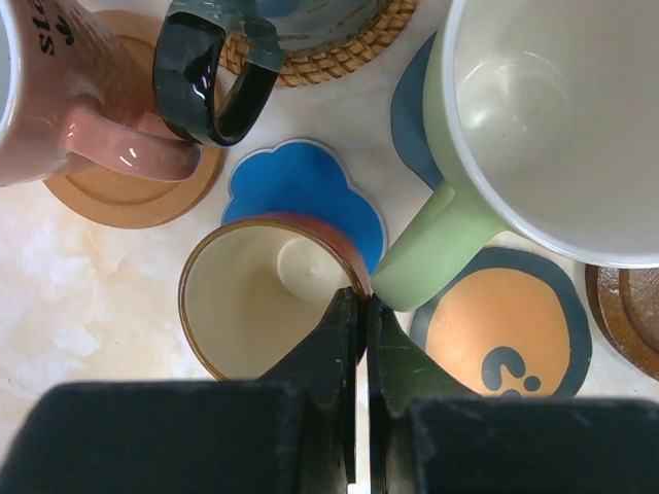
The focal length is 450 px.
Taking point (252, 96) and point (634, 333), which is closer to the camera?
point (252, 96)

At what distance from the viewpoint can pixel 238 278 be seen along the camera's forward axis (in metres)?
0.161

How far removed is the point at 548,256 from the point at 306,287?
106mm

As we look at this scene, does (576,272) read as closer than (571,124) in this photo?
No

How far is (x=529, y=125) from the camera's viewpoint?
0.177 metres

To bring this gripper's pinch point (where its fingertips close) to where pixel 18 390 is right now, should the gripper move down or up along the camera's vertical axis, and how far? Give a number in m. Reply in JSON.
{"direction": "down", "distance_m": 0.052}

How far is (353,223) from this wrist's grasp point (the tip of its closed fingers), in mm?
55

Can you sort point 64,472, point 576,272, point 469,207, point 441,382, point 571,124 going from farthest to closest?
point 576,272
point 571,124
point 469,207
point 441,382
point 64,472

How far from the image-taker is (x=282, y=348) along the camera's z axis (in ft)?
0.532

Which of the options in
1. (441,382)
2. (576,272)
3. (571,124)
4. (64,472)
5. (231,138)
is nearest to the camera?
(64,472)

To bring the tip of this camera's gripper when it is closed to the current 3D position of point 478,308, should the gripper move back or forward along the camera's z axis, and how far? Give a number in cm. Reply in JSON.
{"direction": "forward", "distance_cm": 4.7}

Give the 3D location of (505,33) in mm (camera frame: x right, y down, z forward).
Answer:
(68, -83, 168)

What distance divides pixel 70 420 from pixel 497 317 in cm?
19.0

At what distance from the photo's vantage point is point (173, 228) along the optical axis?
207 mm

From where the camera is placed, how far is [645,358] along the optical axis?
0.181 m

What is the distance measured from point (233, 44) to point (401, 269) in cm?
12.9

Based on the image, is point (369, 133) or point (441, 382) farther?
point (369, 133)

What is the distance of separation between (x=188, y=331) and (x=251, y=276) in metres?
0.031

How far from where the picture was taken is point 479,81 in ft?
0.582

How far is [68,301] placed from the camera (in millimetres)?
219

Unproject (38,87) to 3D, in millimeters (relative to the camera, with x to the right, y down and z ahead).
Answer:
(-69, -38, 110)

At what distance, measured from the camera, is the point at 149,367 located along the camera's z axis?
0.220 meters

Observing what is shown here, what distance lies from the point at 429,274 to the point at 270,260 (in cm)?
8.1

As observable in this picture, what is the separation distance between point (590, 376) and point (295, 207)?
15.6 cm

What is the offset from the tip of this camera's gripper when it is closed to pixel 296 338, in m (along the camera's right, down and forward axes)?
(-0.023, 0.015, 0.019)

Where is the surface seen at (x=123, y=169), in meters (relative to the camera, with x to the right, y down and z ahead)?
(-0.057, -0.022, 0.128)

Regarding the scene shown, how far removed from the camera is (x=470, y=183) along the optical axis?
0.296ft
